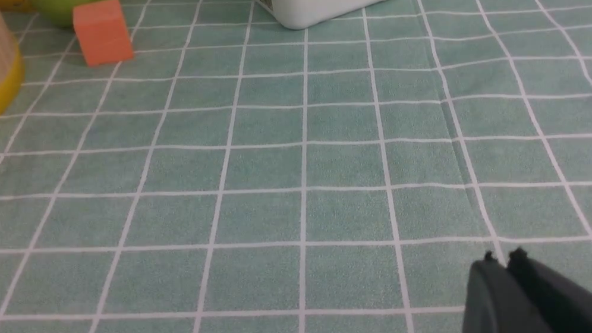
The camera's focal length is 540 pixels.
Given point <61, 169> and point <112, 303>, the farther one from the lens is point <61, 169>.
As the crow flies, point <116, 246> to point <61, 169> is 7.9cm.
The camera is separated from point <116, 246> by 28.2cm.
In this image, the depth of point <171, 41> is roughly 43.5cm.
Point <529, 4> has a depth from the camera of 44.5cm.
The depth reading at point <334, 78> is 38.4cm.
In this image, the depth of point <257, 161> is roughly 32.5cm.
